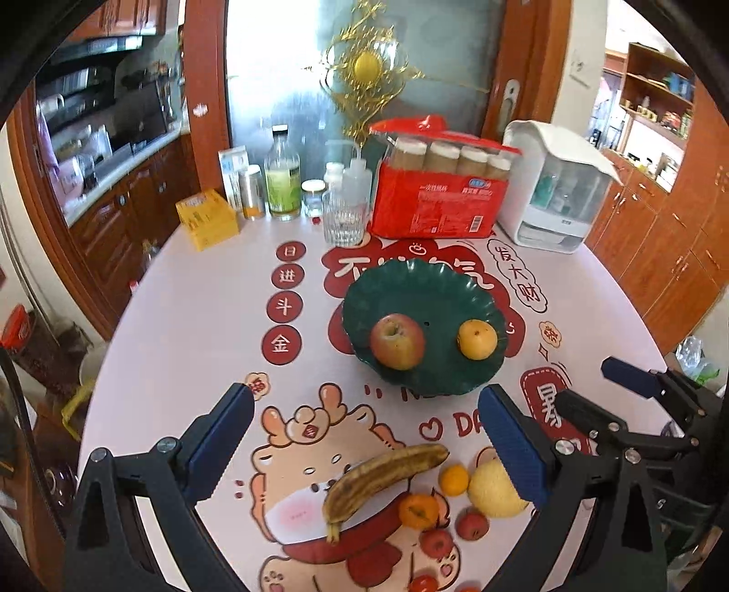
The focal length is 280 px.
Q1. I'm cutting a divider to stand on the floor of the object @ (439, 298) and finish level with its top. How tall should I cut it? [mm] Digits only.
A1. 18

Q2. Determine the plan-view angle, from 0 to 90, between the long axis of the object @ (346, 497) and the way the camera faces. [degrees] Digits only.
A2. 47

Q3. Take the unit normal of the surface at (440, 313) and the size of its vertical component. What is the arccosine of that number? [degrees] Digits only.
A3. 0

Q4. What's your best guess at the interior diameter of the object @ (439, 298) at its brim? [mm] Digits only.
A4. 221

